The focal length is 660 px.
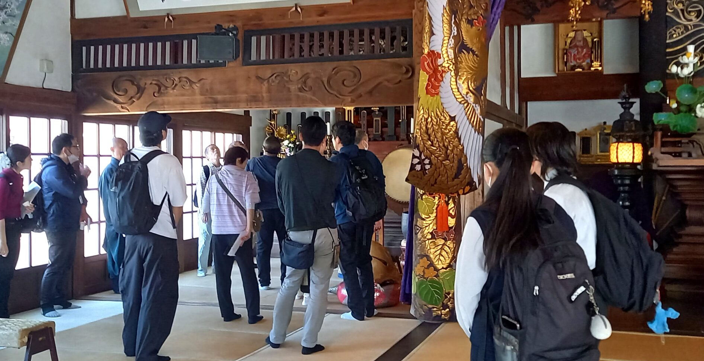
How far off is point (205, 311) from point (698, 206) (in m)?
4.54

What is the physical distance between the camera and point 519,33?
24.9 ft

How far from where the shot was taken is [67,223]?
16.7 ft

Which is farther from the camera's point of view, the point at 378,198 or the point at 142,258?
the point at 378,198

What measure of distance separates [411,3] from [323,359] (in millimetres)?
2659

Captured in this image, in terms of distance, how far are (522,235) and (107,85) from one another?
15.5 ft

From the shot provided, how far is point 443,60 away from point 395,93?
520mm

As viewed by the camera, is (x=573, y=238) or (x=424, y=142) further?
(x=424, y=142)

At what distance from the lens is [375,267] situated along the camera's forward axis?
5550 millimetres

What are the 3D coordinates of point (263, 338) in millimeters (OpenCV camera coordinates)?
(-578, 1026, 4352)

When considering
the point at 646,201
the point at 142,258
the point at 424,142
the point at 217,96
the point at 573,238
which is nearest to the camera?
the point at 573,238

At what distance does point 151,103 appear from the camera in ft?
18.3

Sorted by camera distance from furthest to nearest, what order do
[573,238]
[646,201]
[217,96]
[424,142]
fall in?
[646,201], [217,96], [424,142], [573,238]

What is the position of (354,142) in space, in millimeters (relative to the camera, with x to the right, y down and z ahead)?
(18, -276, 4851)

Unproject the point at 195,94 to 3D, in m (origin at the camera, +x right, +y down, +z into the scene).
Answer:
(-1.31, -0.72, 5.49)

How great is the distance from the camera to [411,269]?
504 centimetres

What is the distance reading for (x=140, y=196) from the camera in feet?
12.0

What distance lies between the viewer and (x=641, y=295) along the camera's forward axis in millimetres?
2184

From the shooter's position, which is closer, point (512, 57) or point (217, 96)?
point (217, 96)

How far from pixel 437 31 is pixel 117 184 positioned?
234 centimetres

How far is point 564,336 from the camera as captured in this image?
1861 millimetres

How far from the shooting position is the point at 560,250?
1847 mm

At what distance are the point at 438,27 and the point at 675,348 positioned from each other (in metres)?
2.53
